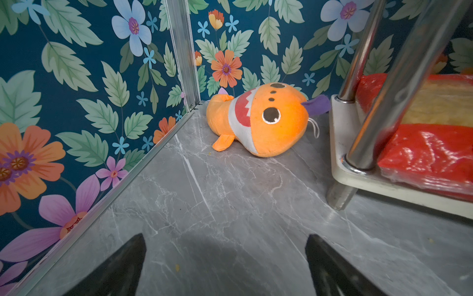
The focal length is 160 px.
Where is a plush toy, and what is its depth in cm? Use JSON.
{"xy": [263, 118], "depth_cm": 22.8}
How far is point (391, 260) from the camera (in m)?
0.164
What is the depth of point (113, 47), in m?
0.281
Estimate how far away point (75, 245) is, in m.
0.191
